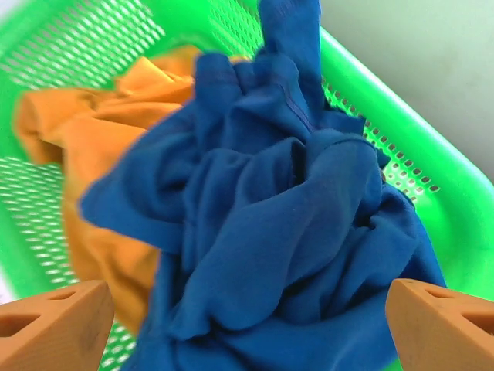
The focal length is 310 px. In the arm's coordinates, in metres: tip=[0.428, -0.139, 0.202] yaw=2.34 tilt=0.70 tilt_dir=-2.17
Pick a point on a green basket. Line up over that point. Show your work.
Green basket: pixel (432, 178)
Where the gripper would land: (262, 285)
Error right in the picture ≈ 0.099 m
Error up in the picture ≈ 0.058 m
Picture right, in the arm's axes = (cos(yaw), sin(yaw)) = (cos(2.34), sin(2.34)) = (-0.696, 0.718)
Picture up, in the arm's axes = (-sin(yaw), cos(yaw)) = (-0.718, -0.696)
Move = error right · picture right + error up · picture up = 0.099 · (-0.696, 0.718) + 0.058 · (-0.718, -0.696) = (-0.111, 0.031) m
Goal = tip + move = (0.428, -0.139) + (-0.111, 0.031) = (0.317, -0.108) m
Distance to move = √((-0.111)² + 0.031²) = 0.115 m
Lined up already (within 0.02 m)? 0.115 ≥ 0.02, so no
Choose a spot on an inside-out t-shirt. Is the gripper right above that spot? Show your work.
Inside-out t-shirt: pixel (293, 233)
Where the gripper would land: (262, 285)
Error right in the picture ≈ 0.013 m
Error up in the picture ≈ 0.021 m
Picture right, in the arm's axes = (cos(yaw), sin(yaw)) = (cos(2.34), sin(2.34)) = (-0.696, 0.718)
Picture up, in the arm's axes = (-sin(yaw), cos(yaw)) = (-0.718, -0.696)
Move = error right · picture right + error up · picture up = 0.013 · (-0.696, 0.718) + 0.021 · (-0.718, -0.696) = (-0.024, -0.005) m
Goal = tip + move = (0.428, -0.139) + (-0.024, -0.005) = (0.404, -0.144) m
Distance to move = √((-0.024)² + (-0.005)²) = 0.025 m
Lined up (within 0.02 m)? 0.025 ≥ 0.02, so no
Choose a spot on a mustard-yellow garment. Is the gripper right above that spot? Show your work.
Mustard-yellow garment: pixel (93, 131)
Where the gripper would land: (262, 285)
Error right in the picture ≈ -0.129 m
Error up in the picture ≈ 0.098 m
Picture right, in the arm's axes = (cos(yaw), sin(yaw)) = (cos(2.34), sin(2.34)) = (-0.696, 0.718)
Picture up, in the arm's axes = (-sin(yaw), cos(yaw)) = (-0.718, -0.696)
Move = error right · picture right + error up · picture up = -0.129 · (-0.696, 0.718) + 0.098 · (-0.718, -0.696) = (0.019, -0.161) m
Goal = tip + move = (0.428, -0.139) + (0.019, -0.161) = (0.447, -0.300) m
Distance to move = √(0.019² + (-0.161)²) = 0.162 m
Lined up (within 0.02 m)? 0.162 ≥ 0.02, so no
